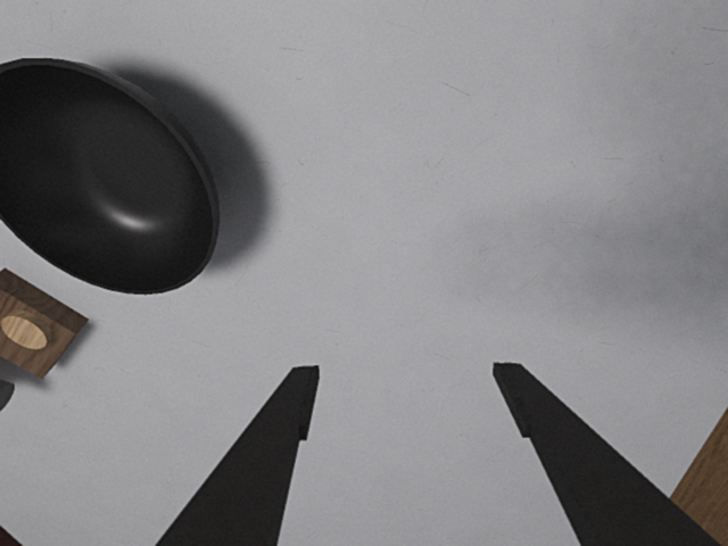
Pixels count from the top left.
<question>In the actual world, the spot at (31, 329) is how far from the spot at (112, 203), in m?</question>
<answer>0.141</answer>
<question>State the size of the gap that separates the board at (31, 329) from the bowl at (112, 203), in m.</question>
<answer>0.094</answer>
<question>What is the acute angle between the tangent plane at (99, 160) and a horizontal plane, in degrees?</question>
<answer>0</answer>
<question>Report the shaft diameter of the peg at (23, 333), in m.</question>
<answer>0.035</answer>
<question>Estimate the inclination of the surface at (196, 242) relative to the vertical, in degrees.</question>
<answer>36</answer>
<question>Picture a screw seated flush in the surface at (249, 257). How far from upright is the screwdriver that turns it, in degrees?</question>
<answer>0</answer>
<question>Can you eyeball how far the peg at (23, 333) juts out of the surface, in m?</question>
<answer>0.007</answer>
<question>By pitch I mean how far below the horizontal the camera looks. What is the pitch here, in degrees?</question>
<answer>53</answer>
